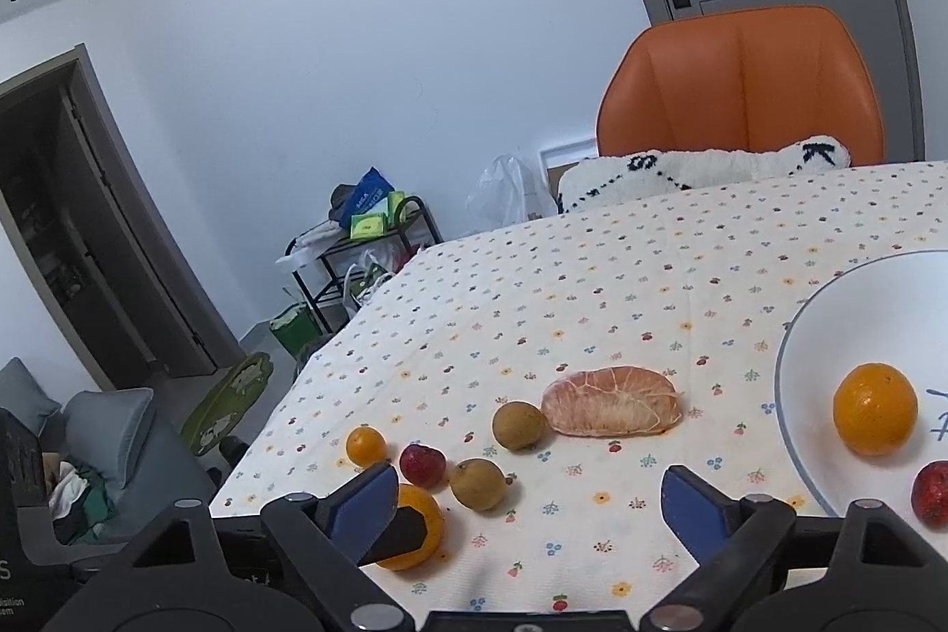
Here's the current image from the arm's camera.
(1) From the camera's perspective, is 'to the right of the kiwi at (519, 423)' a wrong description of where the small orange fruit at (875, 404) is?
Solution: No
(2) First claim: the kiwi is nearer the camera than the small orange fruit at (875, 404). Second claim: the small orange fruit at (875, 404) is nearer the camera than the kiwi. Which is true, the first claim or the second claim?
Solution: The second claim
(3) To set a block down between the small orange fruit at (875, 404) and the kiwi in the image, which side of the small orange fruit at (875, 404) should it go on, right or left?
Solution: Left
